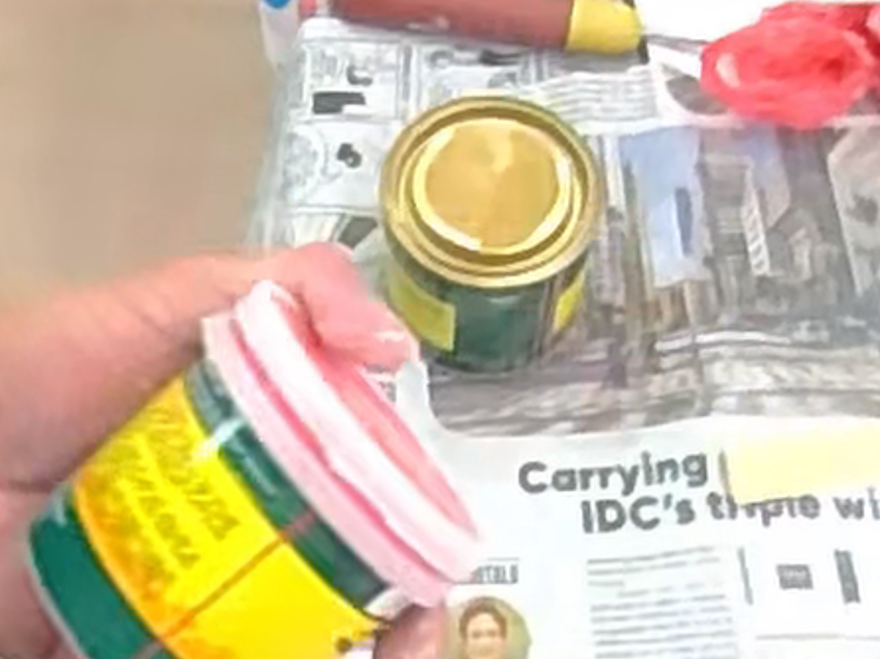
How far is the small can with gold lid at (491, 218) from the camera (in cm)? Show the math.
Edge pixels: (489, 95), (489, 374)
True size: about 9.8 cm
Size in pixels = 374 - 95 = 279 px
Focal length: about 1520 px
Distance from the camera = focal length * true size / size in pixels = 1520 * 9.8 / 279 = 53.4 cm
